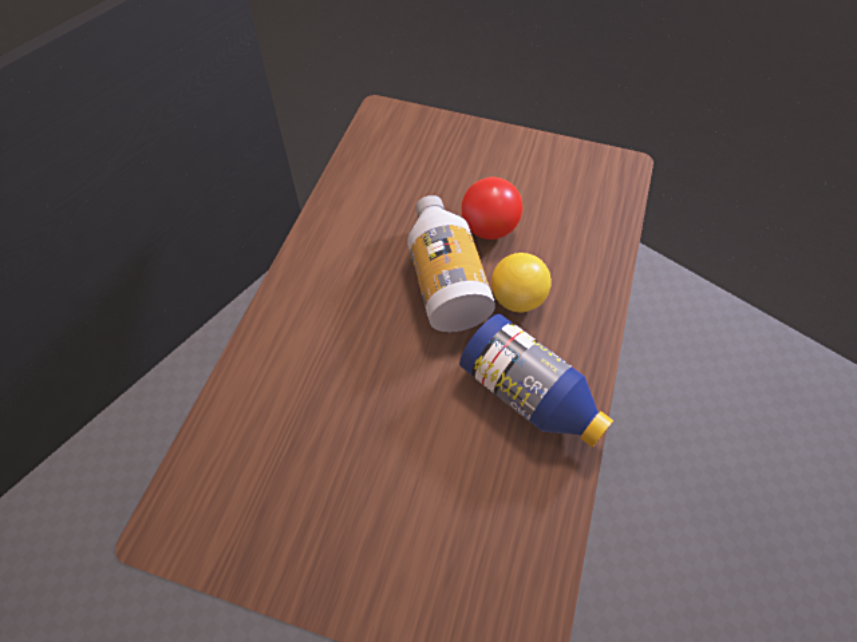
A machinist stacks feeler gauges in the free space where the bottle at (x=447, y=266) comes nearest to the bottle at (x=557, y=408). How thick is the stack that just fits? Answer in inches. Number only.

0.6

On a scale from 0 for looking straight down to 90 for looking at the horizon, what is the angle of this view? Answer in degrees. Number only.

31

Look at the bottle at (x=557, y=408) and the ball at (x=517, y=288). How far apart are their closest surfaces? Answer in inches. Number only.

0.8

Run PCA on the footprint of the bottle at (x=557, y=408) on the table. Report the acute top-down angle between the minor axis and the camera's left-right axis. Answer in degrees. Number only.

48

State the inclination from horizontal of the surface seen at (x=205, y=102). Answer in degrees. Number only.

90

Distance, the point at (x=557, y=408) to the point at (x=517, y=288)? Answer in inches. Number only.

5.1

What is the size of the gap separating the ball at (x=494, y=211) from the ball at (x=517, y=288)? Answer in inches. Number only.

1.4

